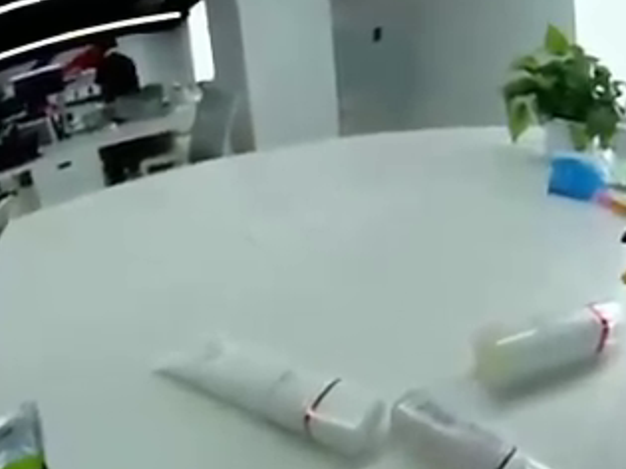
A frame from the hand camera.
- Is the distance from the camera to the white oval table at [283, 239] smaller than the distance from the camera to the red-banded bottle at [545, 346]?
- No
- Distance of the long tube at [275, 392] relative to the potted plant at [567, 88] (millimeters)?
- 1037 mm
- The white oval table at [283, 239] to the red-banded bottle at [545, 346], how far (millimeters)?
- 369 mm
- What's the spatial distance between pixel [326, 132] and pixel [316, 167] (millimeters)?
- 2372 mm
- Report the depth value at pixel [136, 140]. I need it in millimeters.
- 2421 mm
- farther from camera: the potted plant at [567, 88] than the long tube at [275, 392]?
- Yes
